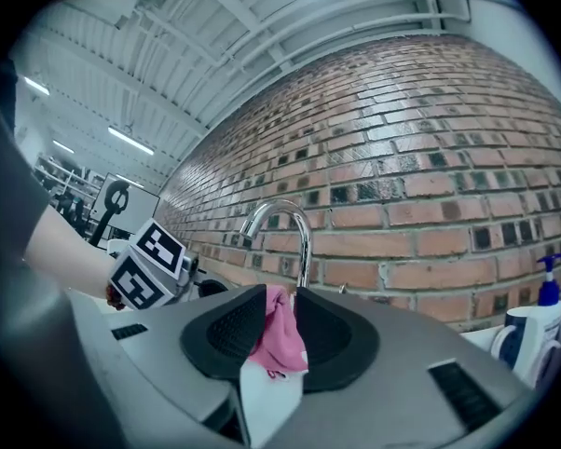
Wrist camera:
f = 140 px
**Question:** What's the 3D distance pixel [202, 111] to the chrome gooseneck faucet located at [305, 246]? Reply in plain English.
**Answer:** Taking depth into account, pixel [202, 111] and the chrome gooseneck faucet located at [305, 246] are 2603 millimetres apart.

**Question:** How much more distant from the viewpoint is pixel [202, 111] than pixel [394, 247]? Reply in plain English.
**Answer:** The difference in camera distance, pixel [202, 111] minus pixel [394, 247], is 1426 millimetres.

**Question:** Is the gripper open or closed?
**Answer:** It looks closed on a pink cloth, with its dark fingers on either side of it.

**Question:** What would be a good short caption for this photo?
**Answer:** A wrist camera's fisheye view of a curved metal faucet in front of a brick wall.

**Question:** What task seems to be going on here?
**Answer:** A pink cloth seems to be being handled near a faucet, perhaps for wiping or cleaning.

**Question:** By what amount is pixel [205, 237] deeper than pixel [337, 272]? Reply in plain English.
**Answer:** Measured from the camera, pixel [205, 237] sits behind pixel [337, 272] by 384 millimetres.

